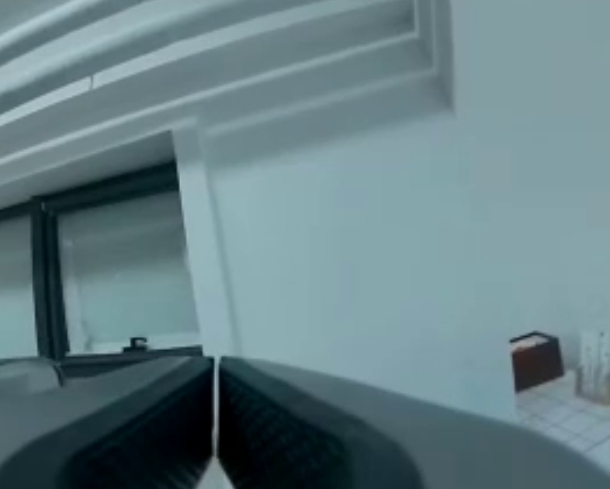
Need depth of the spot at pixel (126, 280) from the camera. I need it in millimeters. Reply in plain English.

The distance between the lens and the spot at pixel (126, 280) is 1308 millimeters.

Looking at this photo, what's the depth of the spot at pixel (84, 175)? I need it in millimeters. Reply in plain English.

The spot at pixel (84, 175) sits 1275 millimeters from the camera.

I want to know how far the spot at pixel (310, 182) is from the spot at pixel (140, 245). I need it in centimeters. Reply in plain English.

Straight-line distance, the spot at pixel (310, 182) to the spot at pixel (140, 245): 72.5 centimeters.

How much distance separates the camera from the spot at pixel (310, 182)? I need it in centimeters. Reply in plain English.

The depth of the spot at pixel (310, 182) is 120.3 centimeters.

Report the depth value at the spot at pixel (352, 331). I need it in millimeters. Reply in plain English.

From where the picture was taken, the spot at pixel (352, 331) is about 1140 millimeters away.

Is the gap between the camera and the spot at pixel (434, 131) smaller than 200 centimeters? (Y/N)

Y

